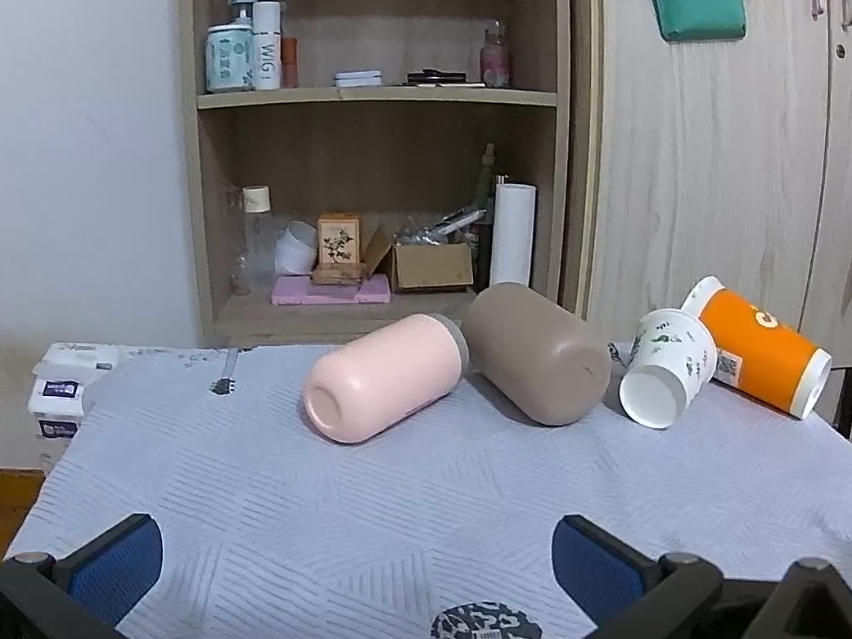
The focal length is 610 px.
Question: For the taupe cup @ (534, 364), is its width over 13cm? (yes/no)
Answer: no

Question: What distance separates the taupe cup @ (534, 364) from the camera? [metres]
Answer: 0.383m

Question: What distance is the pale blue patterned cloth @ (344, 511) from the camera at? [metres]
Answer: 0.329m

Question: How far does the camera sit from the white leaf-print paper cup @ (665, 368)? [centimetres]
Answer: 38.0cm

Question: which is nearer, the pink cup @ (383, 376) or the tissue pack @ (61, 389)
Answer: the pink cup

